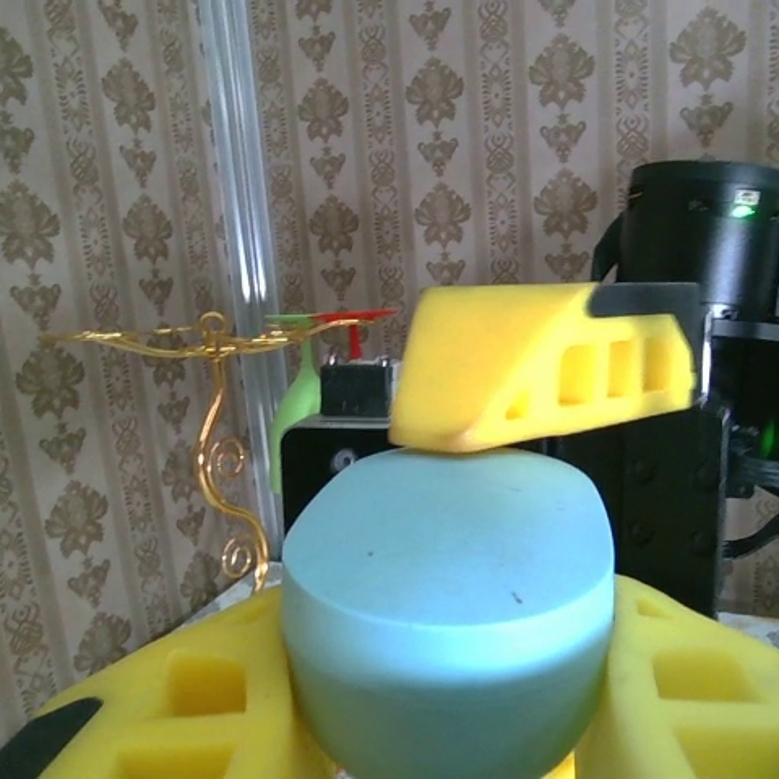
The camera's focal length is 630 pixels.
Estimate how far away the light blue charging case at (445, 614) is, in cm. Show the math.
Physical size ≈ 3.6 cm
Opposite edges: (283, 614), (612, 614)
Apparent size = 612 - 283 = 329 px
Distance from the camera = focal length × physical size / apparent size = 630 × 3.6 / 329 = 6.9 cm
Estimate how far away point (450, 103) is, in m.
0.708
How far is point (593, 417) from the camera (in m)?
0.106
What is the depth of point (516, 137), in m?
0.690
